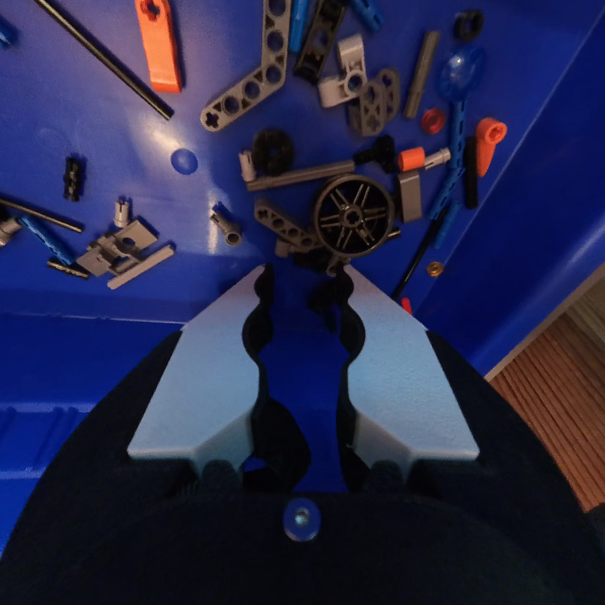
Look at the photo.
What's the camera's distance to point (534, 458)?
6.1 centimetres
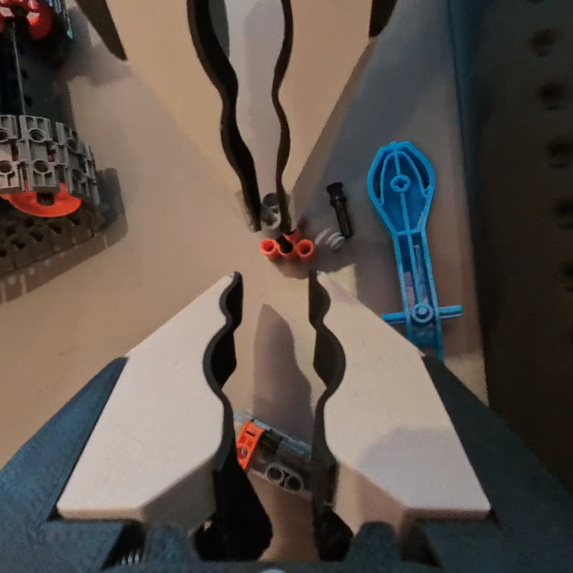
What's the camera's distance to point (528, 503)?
6.2 centimetres
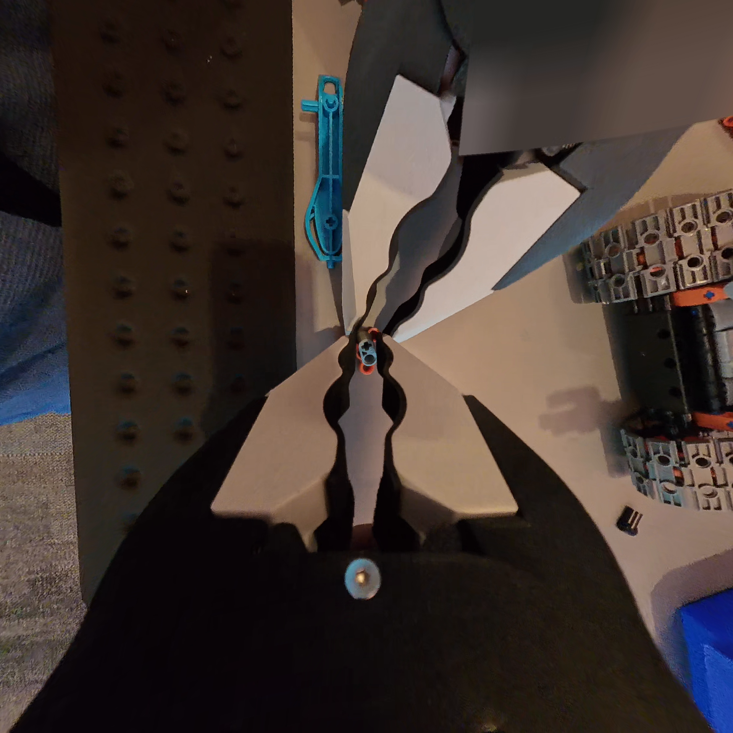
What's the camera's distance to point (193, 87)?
13.6 centimetres
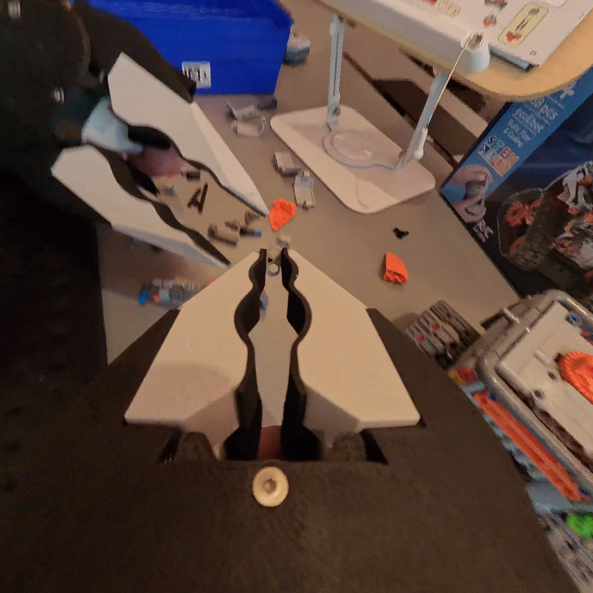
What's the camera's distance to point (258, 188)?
36.2 centimetres
